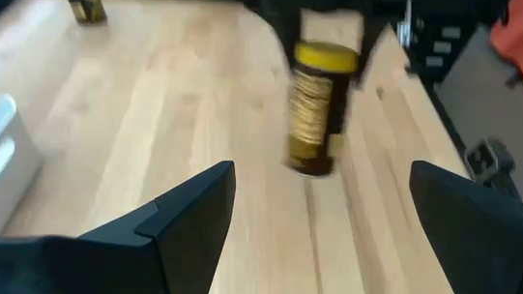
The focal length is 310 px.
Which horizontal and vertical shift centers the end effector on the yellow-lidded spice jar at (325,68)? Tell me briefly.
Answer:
Approximately 1.5 centimeters to the right and 1.4 centimeters up.
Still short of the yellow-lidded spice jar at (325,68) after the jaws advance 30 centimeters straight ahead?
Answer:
No
